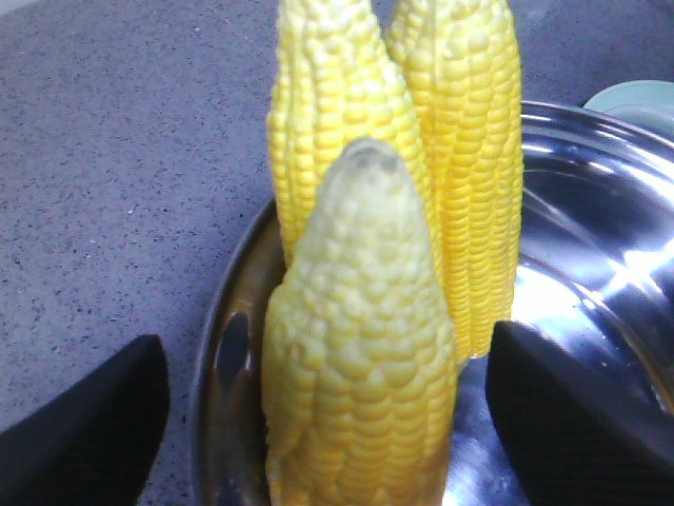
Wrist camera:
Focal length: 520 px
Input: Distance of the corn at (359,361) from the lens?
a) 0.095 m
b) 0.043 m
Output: a) 0.095 m
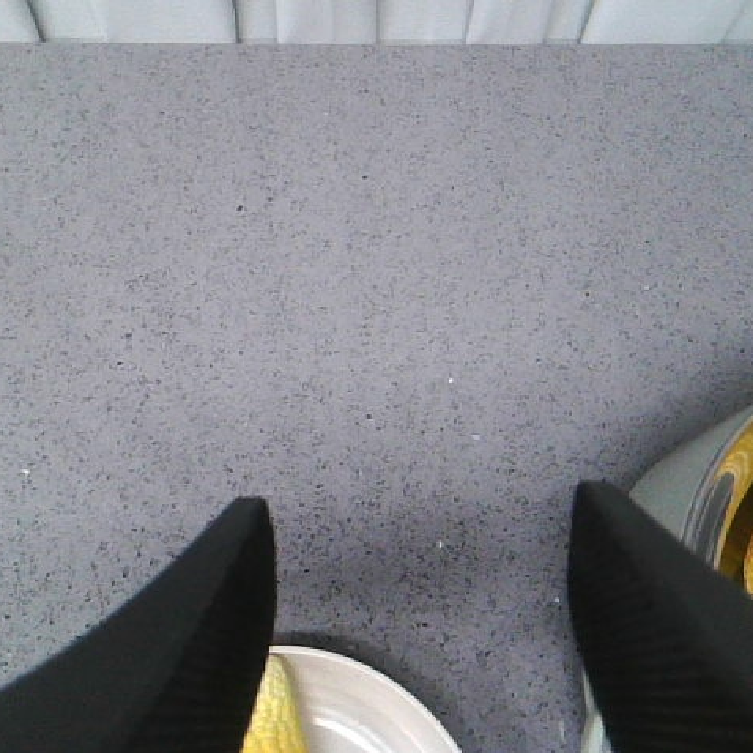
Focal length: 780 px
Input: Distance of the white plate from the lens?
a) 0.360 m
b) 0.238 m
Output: a) 0.360 m
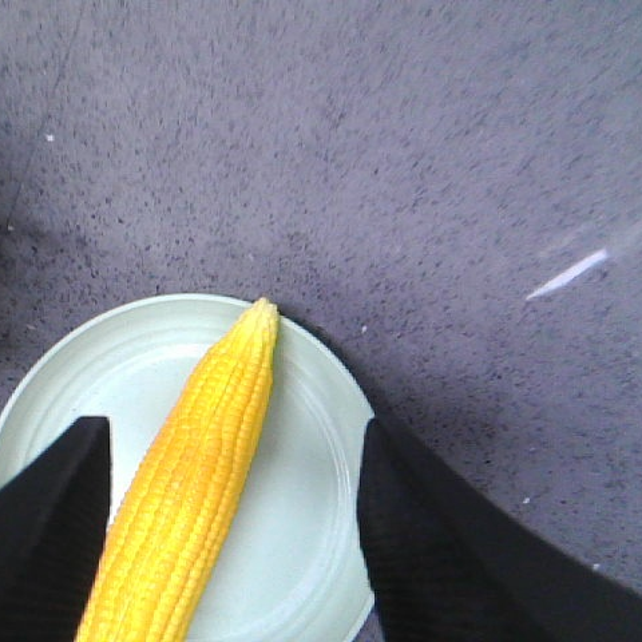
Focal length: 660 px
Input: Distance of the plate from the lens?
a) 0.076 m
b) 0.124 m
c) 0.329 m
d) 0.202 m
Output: c) 0.329 m
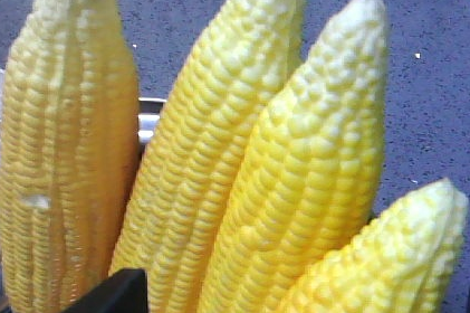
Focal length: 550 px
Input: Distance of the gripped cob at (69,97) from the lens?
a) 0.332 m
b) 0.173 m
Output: b) 0.173 m
